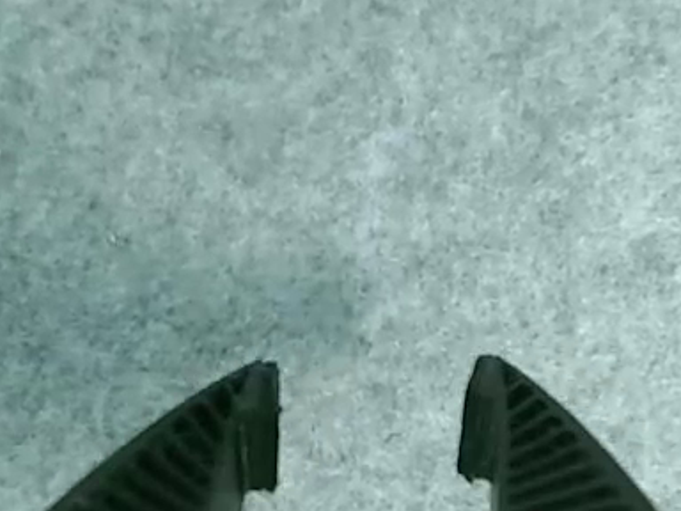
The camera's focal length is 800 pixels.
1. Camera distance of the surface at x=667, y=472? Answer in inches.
6.4 inches
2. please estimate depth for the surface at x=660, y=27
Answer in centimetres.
14.2 centimetres
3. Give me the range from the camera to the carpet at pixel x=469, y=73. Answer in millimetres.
140 millimetres
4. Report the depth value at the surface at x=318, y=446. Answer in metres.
0.152 metres
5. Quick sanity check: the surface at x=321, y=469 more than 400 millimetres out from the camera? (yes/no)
no
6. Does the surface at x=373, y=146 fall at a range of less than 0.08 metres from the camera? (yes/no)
no
